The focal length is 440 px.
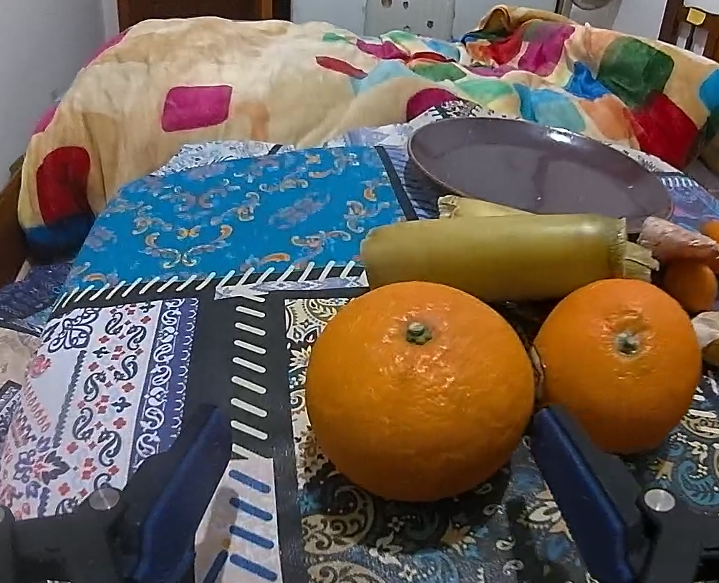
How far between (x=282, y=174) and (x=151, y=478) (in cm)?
24.4

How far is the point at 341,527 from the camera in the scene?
118 millimetres

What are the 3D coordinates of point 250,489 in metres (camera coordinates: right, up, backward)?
(-0.035, -0.063, -0.128)

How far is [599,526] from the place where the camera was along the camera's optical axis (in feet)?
0.21

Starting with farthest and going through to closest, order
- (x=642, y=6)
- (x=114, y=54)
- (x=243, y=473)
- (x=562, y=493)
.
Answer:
(x=642, y=6)
(x=114, y=54)
(x=243, y=473)
(x=562, y=493)

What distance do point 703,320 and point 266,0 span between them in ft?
6.73

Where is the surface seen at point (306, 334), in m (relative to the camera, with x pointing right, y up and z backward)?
(-0.022, -0.018, -0.183)

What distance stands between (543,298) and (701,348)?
0.293ft

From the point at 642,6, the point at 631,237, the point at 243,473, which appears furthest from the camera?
the point at 642,6

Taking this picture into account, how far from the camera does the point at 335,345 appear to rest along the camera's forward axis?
11.7 cm

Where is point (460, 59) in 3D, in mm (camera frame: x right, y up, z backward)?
(241, 571, -957)

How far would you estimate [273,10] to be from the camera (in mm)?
1715

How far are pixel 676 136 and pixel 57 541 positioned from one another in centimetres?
81.6

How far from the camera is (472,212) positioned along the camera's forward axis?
0.665 feet

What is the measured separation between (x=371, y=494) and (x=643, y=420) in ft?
0.29

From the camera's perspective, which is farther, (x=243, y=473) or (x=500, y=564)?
(x=243, y=473)

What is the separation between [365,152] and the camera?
322 millimetres

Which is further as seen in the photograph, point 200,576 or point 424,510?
point 424,510

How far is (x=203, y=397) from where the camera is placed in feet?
0.51

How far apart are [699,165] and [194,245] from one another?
871 mm

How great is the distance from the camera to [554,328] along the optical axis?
0.14 m

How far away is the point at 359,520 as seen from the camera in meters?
0.12

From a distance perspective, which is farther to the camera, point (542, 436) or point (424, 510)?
point (424, 510)
